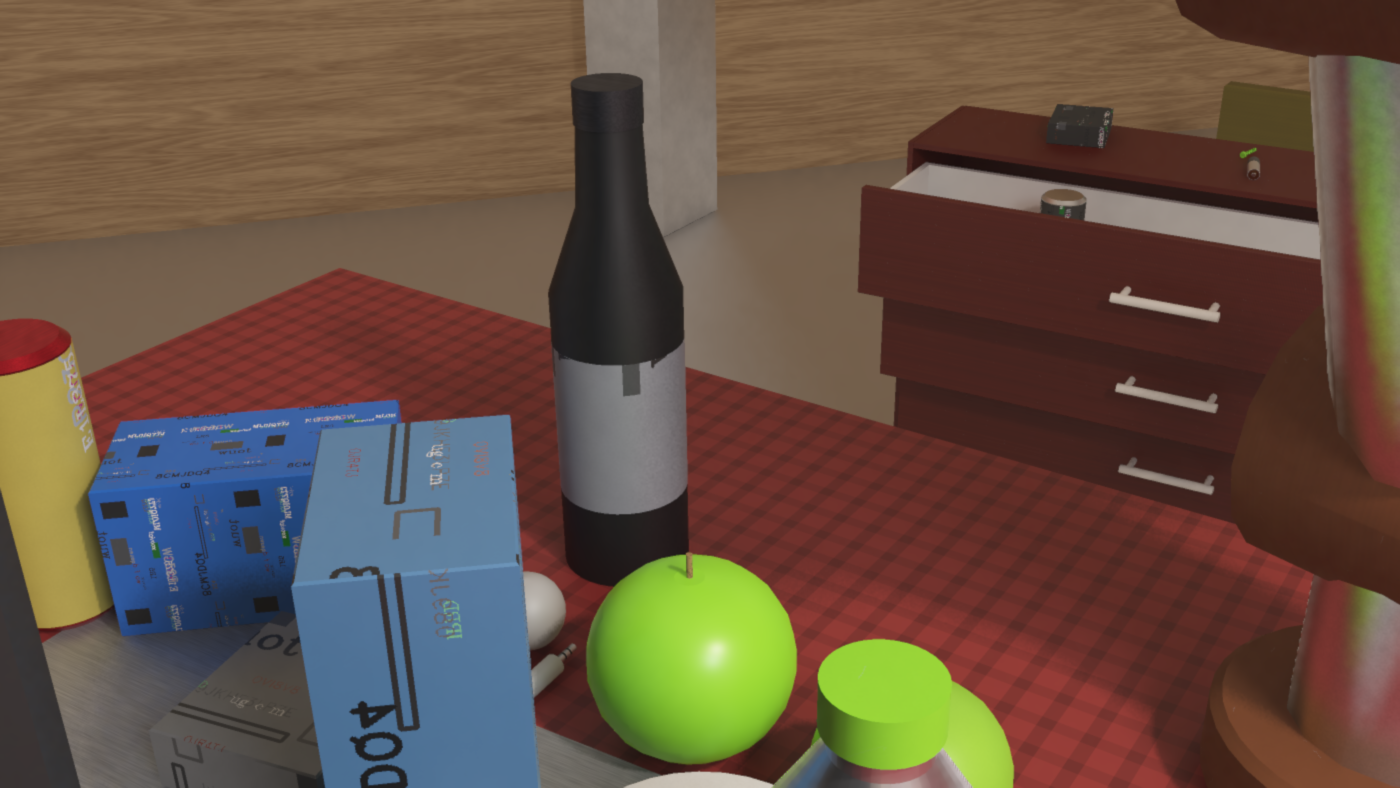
Question: Please tell me the depth of the bottle at pixel x=617, y=350 as seen from the camera.
Answer: About 24.7in.

Question: Please tell me the depth of the can at pixel x=50, y=474 as seen from the camera.
Answer: About 24.5in.

Question: Please tell me the depth of the point at x=361, y=674 as seen from the camera.
Answer: About 16.4in.

Question: Please tell me the depth of the box at pixel x=211, y=512 as seen from the camera.
Answer: About 24.8in.

